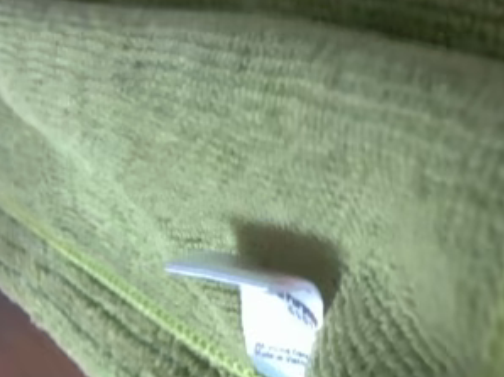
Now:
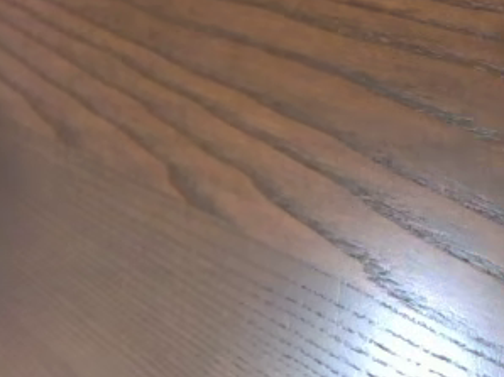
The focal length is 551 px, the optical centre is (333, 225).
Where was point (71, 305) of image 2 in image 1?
hidden
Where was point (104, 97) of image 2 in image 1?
out of view
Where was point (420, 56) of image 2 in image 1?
out of view
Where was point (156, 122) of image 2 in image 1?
hidden
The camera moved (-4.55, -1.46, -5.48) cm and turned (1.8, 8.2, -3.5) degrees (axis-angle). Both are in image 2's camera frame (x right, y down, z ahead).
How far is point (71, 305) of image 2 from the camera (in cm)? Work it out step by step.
Same point in image 1: hidden, so can't triangulate
Estimated depth: about 26.5 cm
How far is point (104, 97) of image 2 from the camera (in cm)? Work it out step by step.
Same point in image 1: out of view, so can't triangulate
Estimated depth: about 22.9 cm
